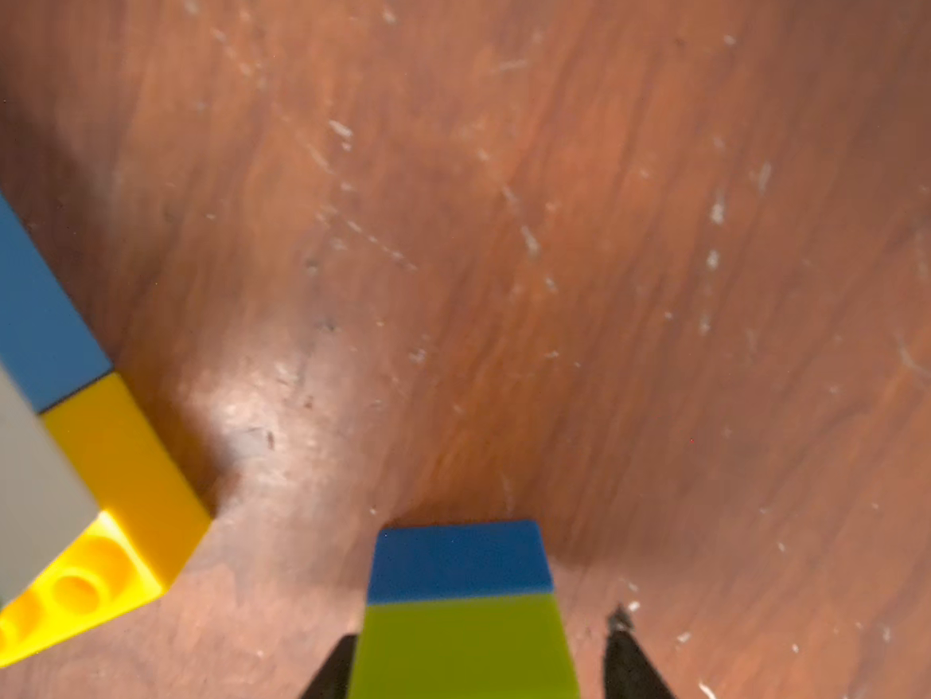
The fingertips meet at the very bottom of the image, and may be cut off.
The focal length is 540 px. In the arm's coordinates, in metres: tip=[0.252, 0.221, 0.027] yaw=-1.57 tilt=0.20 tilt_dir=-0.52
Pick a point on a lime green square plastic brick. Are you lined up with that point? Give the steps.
Lime green square plastic brick: at (465, 687)
Going straight down, the gripper lands at: (501, 672)
Offset right in the picture ~ -0.007 m
Offset up in the picture ~ 0.017 m (measured parallel to the ground, though from here the point appears below the landing spot)
Picture right, in the arm's axes = (cos(yaw), sin(yaw)) = (cos(-1.57), sin(-1.57)) = (0.001, -1.000)
Picture up, in the arm's axes = (-sin(yaw), cos(yaw)) = (1.000, 0.001)
Move = offset right * picture right + offset up * picture up = -0.007 * (0.001, -1.000) + 0.017 * (1.000, 0.001) = (0.017, 0.007) m
Goal = tip + move = (0.252, 0.221) + (0.017, 0.007) = (0.269, 0.228) m
Length of the move = sqrt(0.017**2 + 0.007**2) = 0.018 m
Lined up (within 0.02 m)? 0.018 < 0.02, so yes
